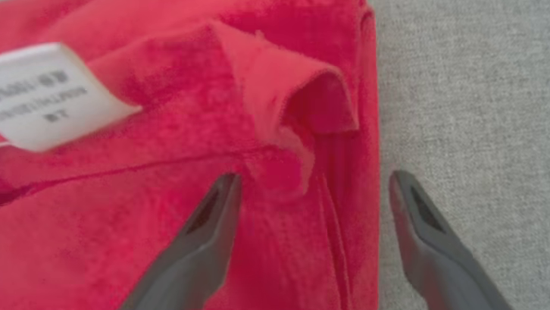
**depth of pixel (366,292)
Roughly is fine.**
~0.11 m.

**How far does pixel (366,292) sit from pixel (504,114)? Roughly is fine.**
~0.07 m.

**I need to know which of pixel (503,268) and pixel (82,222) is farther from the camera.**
Pixel (82,222).

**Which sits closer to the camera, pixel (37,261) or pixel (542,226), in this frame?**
Pixel (542,226).

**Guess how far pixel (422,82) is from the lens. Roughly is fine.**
~0.12 m.

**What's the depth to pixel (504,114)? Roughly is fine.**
~0.11 m.

